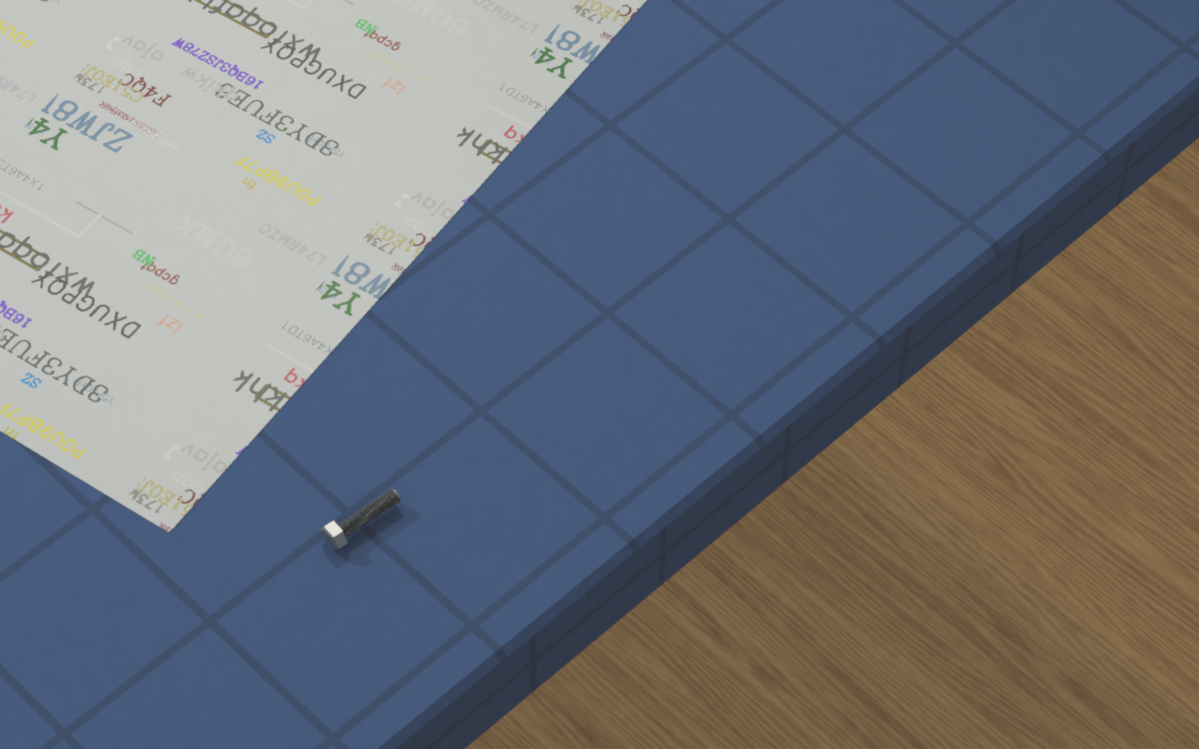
**Question:** Report the depth value at point (185, 121). Give it in centimeters.
**Answer:** About 83.2 centimeters.

**Question:** Find the distance between the bolt @ (358, 520) and the camera. Give it in centimeters.
**Answer:** About 75.6 centimeters.

**Question:** the camera and point (959, 342) more than 100 centimeters apart? (yes/no)
**Answer:** Yes.

**Question:** Estimate how far from the lens point (780, 477) is. Give it in centimeters.
**Answer:** About 79.8 centimeters.

**Question:** Not the pixel distance, the real one: how far is point (959, 342) from the bolt @ (358, 520) in centimeters?
**Answer:** About 115.0 centimeters.

**Question:** Compute the norm of the vector from point (185, 121) to point (780, 477). Give it in centimeters.
**Answer:** About 18.1 centimeters.

**Question:** how far is it point (339, 184) to point (860, 648)
Give it in centimeters.
**Answer:** About 97.5 centimeters.

